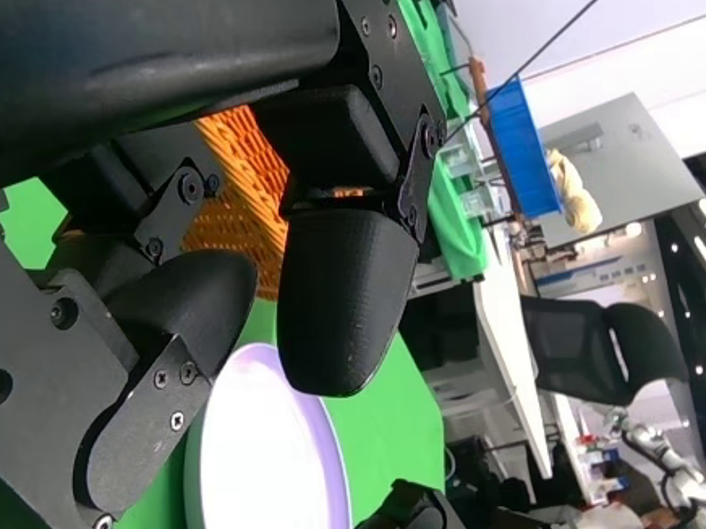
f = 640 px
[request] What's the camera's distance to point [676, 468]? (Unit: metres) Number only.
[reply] 2.55
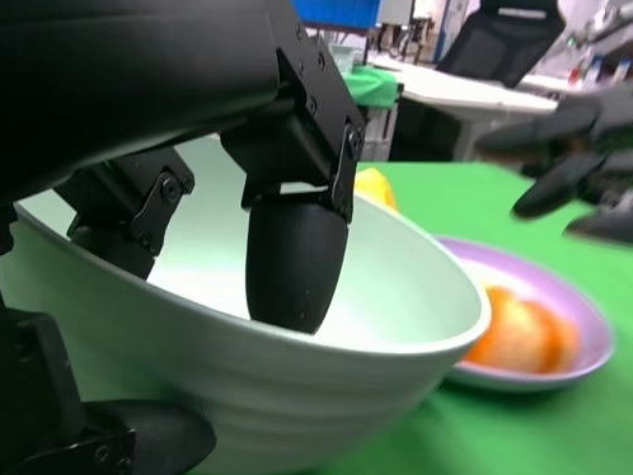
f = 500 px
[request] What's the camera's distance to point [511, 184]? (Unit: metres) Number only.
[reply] 0.78
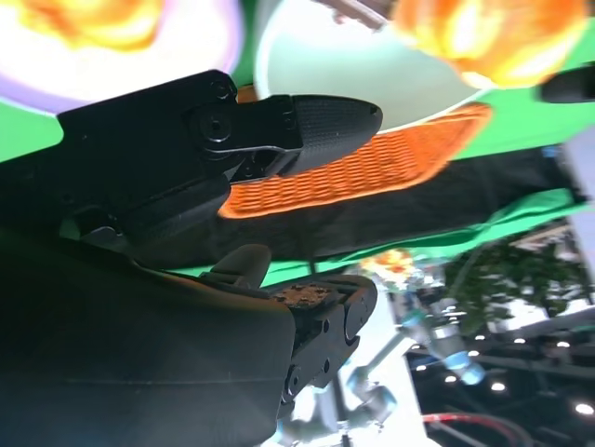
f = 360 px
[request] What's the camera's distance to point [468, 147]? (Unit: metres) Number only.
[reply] 0.65
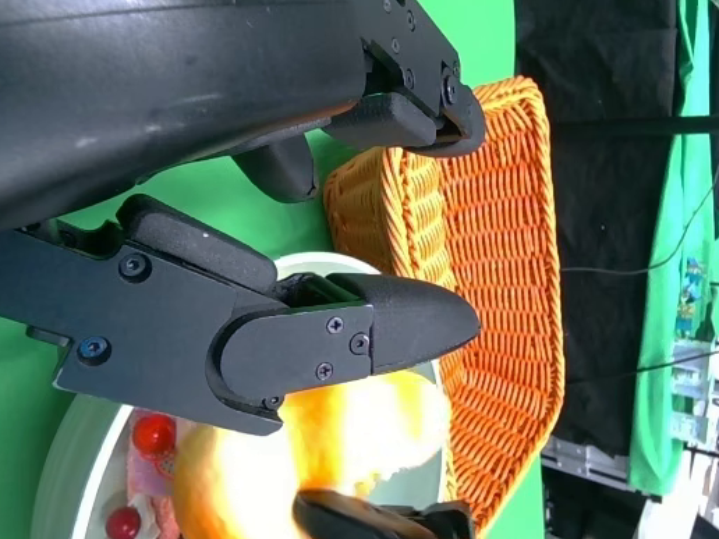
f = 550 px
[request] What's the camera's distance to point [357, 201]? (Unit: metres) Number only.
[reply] 0.32
